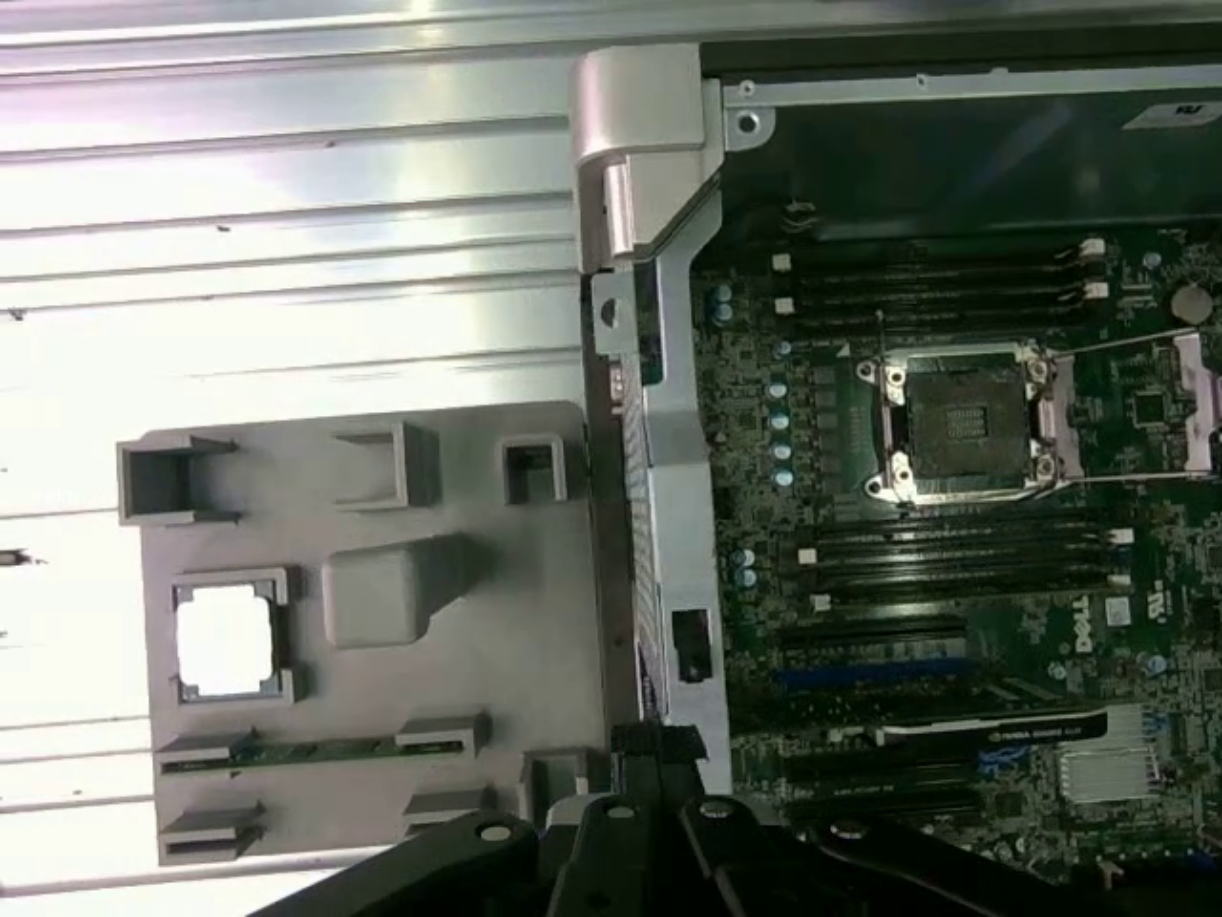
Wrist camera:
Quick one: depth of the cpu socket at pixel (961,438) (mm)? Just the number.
359
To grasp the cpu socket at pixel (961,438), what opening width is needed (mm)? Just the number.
80
